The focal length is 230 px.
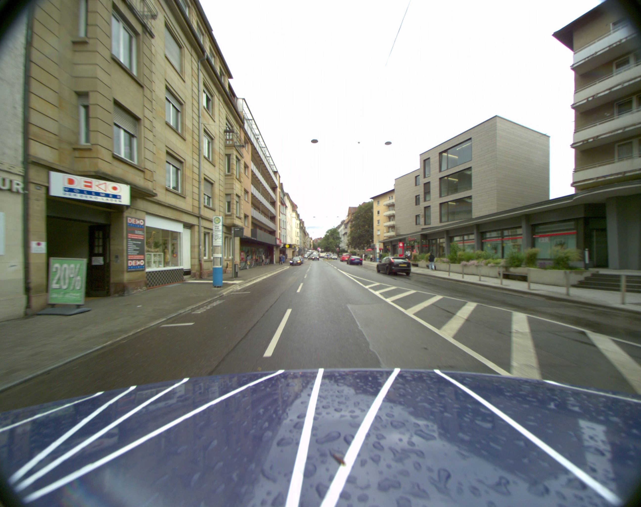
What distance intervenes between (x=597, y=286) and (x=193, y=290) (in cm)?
1840

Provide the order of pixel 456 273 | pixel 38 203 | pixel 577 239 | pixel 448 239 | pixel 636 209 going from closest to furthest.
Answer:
pixel 38 203, pixel 636 209, pixel 577 239, pixel 456 273, pixel 448 239

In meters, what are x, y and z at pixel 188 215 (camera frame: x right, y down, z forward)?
(-7.59, -2.33, 12.80)

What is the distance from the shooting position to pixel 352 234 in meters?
75.2

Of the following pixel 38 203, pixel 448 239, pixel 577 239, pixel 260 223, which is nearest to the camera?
pixel 38 203

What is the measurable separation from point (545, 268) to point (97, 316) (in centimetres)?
1865

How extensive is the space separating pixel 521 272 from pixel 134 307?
1913cm

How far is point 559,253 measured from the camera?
1139cm

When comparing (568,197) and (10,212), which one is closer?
(10,212)

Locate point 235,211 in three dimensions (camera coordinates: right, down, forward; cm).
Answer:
(-711, -364, 1853)

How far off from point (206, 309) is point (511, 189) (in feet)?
107

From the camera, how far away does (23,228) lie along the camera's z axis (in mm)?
5688

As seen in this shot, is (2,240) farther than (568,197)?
No

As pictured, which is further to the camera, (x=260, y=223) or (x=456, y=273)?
(x=260, y=223)

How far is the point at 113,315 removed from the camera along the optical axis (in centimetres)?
656

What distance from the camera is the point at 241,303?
27.0 feet

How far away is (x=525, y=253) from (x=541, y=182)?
2330 centimetres

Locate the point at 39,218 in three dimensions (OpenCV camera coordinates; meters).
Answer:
(-7.55, -0.99, 6.01)

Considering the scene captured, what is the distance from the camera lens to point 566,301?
8071 mm

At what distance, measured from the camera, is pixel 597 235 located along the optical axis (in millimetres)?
13619

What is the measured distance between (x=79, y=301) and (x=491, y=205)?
32770 mm

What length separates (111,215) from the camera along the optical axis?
28.1ft

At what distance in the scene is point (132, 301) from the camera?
8.45m
